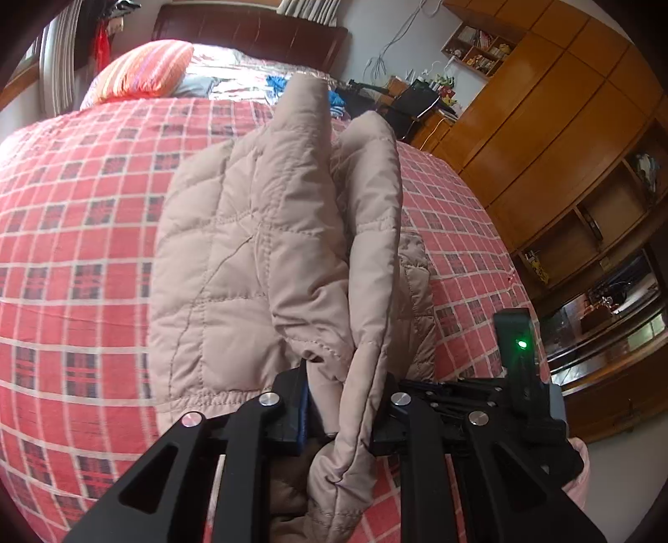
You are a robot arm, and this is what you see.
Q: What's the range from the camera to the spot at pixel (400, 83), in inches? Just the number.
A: 75.9
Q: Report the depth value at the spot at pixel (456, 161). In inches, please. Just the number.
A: 61.5
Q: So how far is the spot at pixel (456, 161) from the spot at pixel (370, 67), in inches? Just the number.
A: 58.0
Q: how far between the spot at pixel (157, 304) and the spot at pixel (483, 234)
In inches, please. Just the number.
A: 25.6
